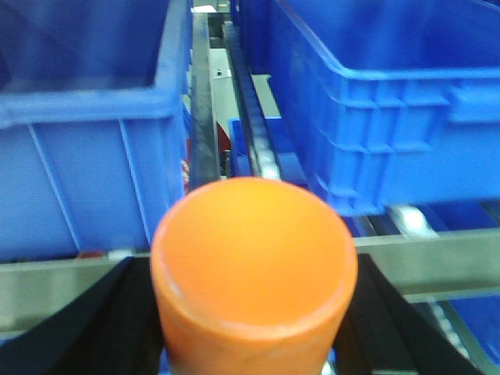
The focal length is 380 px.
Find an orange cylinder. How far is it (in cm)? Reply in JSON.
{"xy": [254, 258], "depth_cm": 8.1}
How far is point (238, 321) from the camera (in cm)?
7.1
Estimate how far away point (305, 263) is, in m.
0.081
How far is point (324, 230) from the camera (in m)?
0.088
